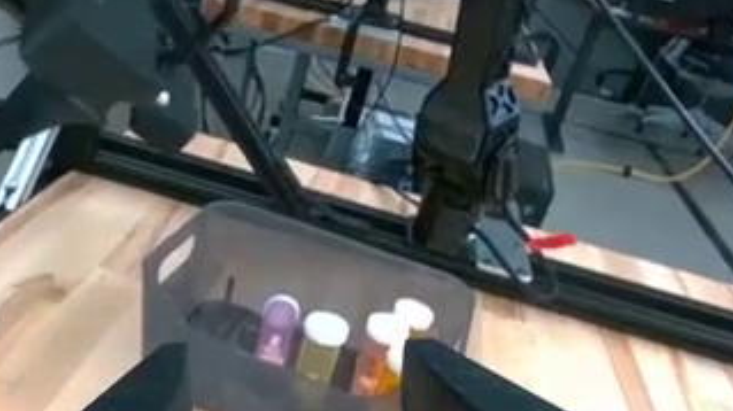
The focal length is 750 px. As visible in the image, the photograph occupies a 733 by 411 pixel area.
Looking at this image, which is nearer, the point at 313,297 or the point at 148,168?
the point at 313,297

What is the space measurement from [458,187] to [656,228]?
2.917 metres

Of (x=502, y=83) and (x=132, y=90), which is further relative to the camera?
(x=502, y=83)

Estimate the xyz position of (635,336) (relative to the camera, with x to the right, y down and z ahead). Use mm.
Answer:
(228, 114, 686)

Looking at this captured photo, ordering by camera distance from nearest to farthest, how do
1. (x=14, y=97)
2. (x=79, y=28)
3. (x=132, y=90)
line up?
(x=79, y=28), (x=132, y=90), (x=14, y=97)

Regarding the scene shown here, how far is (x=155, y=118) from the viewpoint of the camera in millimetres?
363

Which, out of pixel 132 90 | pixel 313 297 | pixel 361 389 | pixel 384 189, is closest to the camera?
pixel 132 90

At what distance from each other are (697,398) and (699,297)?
175 millimetres

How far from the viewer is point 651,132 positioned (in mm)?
4753

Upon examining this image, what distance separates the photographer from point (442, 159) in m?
0.668

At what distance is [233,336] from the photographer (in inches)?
20.43

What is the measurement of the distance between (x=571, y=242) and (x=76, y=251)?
1.596 feet

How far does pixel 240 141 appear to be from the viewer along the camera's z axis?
66.9 cm

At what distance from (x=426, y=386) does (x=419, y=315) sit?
40.1 centimetres

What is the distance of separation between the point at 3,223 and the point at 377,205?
0.369m

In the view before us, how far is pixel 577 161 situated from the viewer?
3.955 meters

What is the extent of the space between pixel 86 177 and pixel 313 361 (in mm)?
356

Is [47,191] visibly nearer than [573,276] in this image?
Yes

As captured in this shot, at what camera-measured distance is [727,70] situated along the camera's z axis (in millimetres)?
4170

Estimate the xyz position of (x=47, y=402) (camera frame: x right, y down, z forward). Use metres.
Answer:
(-0.186, 0.115, 0.410)

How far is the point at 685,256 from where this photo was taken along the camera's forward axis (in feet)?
10.360

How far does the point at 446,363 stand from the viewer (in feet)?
0.320

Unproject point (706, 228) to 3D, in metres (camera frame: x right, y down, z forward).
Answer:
(1.342, 0.100, 3.265)
